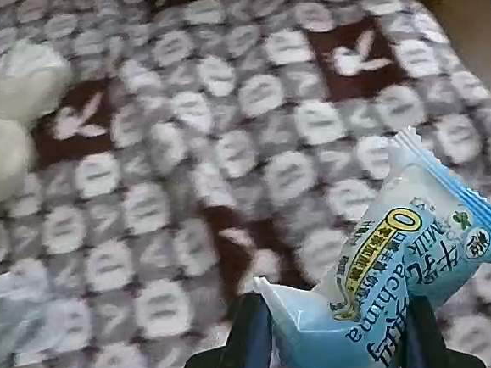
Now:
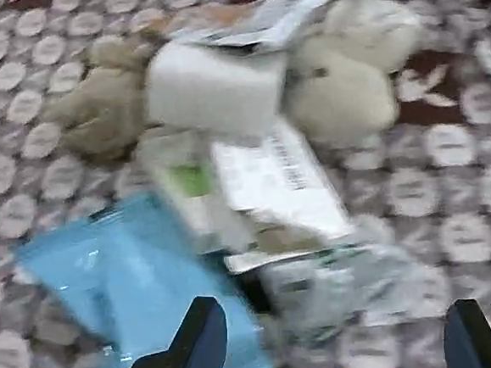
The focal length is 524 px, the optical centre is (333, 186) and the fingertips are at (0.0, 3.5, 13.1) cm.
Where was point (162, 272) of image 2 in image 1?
out of view
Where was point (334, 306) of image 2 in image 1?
out of view
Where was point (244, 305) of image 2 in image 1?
out of view
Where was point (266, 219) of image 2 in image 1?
out of view
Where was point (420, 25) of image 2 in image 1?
[64, 62]
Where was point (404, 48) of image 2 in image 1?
[42, 91]
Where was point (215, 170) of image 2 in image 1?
out of view
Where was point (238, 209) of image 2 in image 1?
out of view
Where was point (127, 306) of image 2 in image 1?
out of view
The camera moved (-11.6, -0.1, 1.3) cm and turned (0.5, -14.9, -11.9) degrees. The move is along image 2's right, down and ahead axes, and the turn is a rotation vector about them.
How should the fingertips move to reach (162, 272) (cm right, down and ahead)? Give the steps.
Match in image 1: out of view, so can't triangulate
Depth ≈ 20.3 cm
Right of the camera ≈ -7.0 cm
Down from the camera ≈ 3.5 cm
Offset = (right, down, depth) - fingertips = (-7.0, 3.5, 20.3) - (0.0, 3.5, 13.1) = (-7.0, 0.0, 7.2) cm
Between the fingers? no
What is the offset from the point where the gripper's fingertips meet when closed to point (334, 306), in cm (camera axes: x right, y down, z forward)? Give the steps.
Match in image 1: out of view, so can't triangulate
Depth ≈ 21.0 cm
Right of the camera = (x - centre x) × depth / focal length = (334 - 333) × 21.0 / 524 = 0.0 cm
Down from the camera = (y - centre y) × depth / focal length = (306 - 186) × 21.0 / 524 = 4.8 cm
Offset = (right, down, depth) - fingertips = (0.0, 4.8, 21.0) - (0.0, 3.5, 13.1) = (0.0, 1.3, 7.9) cm
Between the fingers? no
